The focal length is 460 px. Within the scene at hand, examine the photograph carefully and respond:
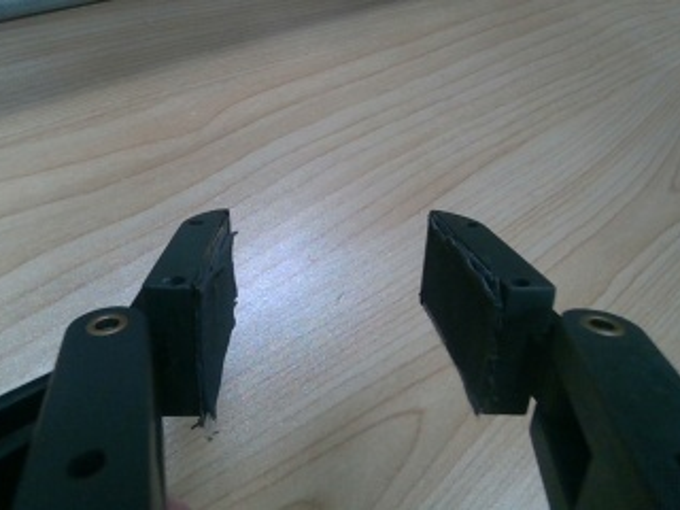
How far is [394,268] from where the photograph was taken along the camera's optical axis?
0.525 feet

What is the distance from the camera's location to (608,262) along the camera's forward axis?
0.193 m

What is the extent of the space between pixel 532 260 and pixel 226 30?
15.7cm

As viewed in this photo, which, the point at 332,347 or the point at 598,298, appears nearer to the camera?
the point at 332,347

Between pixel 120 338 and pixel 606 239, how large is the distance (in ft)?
0.642

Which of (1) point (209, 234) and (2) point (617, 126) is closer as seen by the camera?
(1) point (209, 234)

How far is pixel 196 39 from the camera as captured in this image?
185 millimetres

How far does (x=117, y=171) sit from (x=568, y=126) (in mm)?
205

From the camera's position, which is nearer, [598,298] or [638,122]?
[598,298]

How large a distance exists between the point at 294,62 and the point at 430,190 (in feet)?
0.264

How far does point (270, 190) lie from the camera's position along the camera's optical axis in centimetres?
16.1

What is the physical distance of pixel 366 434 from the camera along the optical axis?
0.426 ft

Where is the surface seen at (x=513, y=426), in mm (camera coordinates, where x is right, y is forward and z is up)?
(52, 145, -52)

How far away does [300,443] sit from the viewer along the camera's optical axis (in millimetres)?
123

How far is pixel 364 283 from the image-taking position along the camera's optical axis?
0.154m

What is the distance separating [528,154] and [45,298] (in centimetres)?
19.7

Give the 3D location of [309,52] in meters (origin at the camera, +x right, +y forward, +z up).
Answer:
(-0.014, 0.202, 0.090)

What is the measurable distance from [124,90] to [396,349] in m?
0.133

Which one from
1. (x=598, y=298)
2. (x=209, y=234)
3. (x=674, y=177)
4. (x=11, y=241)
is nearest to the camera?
(x=209, y=234)

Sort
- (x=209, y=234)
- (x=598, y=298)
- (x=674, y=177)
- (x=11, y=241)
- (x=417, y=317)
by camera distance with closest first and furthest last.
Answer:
(x=209, y=234) < (x=11, y=241) < (x=417, y=317) < (x=598, y=298) < (x=674, y=177)

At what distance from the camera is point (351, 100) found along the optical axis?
195mm

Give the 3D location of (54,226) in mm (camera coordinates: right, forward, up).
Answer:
(-86, 130, 9)

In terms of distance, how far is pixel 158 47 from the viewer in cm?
17.7
